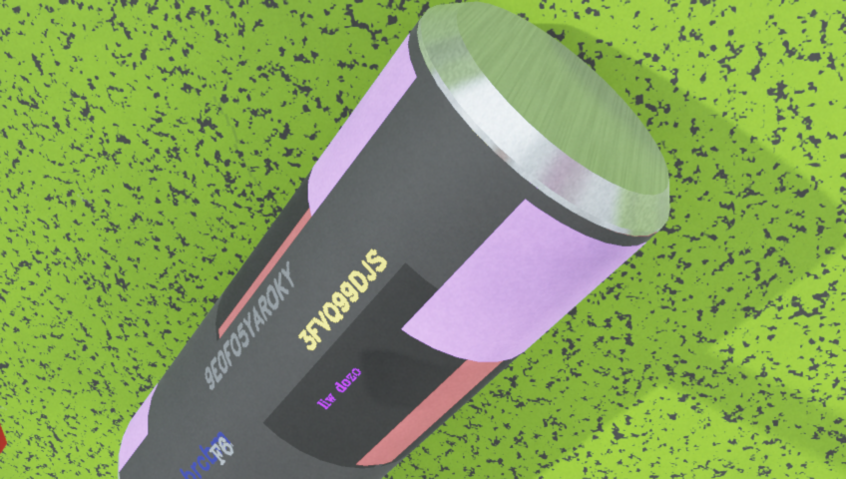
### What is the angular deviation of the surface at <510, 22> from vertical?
0 degrees

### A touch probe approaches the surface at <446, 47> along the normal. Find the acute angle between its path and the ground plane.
21 degrees

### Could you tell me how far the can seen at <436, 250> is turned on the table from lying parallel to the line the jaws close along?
53 degrees

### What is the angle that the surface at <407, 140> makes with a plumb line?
50 degrees

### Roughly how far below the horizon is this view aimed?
57 degrees

